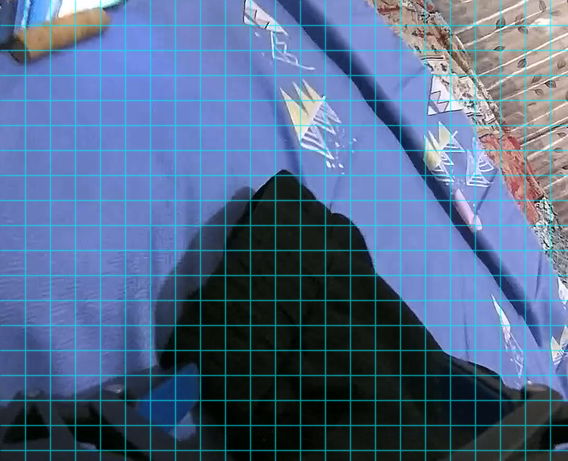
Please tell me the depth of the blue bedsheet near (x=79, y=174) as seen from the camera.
178 mm
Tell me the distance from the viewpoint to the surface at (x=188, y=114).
253 mm
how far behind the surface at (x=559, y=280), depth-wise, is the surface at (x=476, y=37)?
379 mm
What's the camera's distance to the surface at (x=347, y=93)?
478 mm
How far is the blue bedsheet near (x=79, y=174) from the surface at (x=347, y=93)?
381 mm
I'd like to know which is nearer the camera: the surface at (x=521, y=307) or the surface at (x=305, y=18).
the surface at (x=305, y=18)
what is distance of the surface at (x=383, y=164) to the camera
452 mm
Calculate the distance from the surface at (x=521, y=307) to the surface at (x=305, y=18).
642 mm
